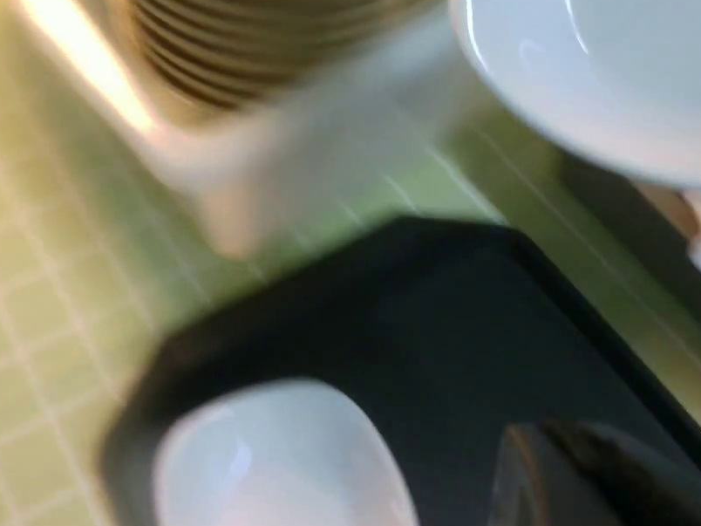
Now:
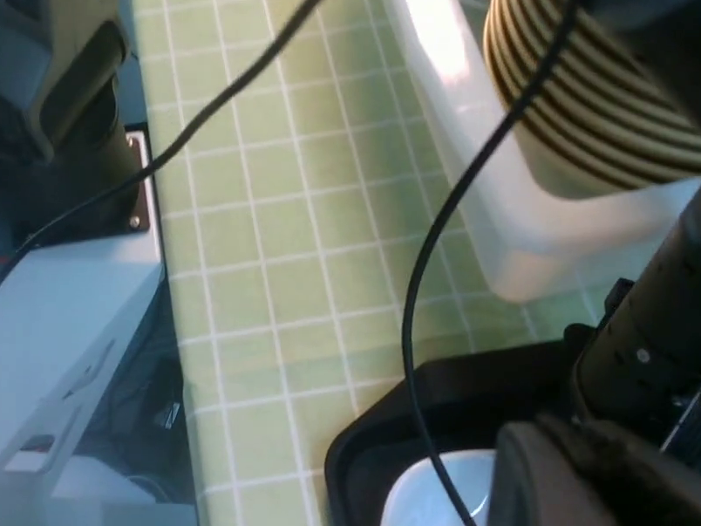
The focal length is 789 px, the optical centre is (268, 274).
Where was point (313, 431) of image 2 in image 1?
[83, 436]
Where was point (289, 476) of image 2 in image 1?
[69, 492]
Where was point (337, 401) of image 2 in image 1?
[100, 400]
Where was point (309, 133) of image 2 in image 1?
[7, 157]
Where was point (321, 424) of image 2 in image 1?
[89, 427]
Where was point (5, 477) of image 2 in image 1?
out of view
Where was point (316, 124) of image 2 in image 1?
[12, 147]
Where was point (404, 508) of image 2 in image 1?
[184, 475]
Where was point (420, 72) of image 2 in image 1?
[58, 59]
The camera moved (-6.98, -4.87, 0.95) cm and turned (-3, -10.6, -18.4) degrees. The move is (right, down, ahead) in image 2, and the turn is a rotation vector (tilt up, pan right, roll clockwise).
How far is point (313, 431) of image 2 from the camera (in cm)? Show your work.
Same point in image 1: (83, 436)
Lens distortion: small
Corrected for the turn = (83, 436) rotated by (3, 10.6, 18.4) degrees = (197, 349)
Disparity in x = 197 − 313 = -116 px
Pixels from centre = 197 − 268 = -71 px
Depth = (focal length × move right − pixels from centre × move ahead) / disparity = (789 × (-6.98) − (-71) × 0.95) / (-116) = (-5507.22 − (-67.45)) / (-116) = -5439.77 / (-116) = 46.9 cm
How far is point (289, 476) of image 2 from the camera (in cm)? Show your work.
Same point in image 1: (69, 492)
Lens distortion: small
Corrected for the turn = (69, 492) rotated by (3, 10.6, 18.4) degrees = (169, 394)
Disparity in x = 169 − 289 = -120 px
Pixels from centre = 169 − 268 = -99 px
Depth = (focal length × move right − pixels from centre × move ahead) / disparity = (789 × (-6.98) − (-99) × 0.95) / (-120) = (-5507.22 − (-94.05)) / (-120) = -5413.17 / (-120) = 45.1 cm
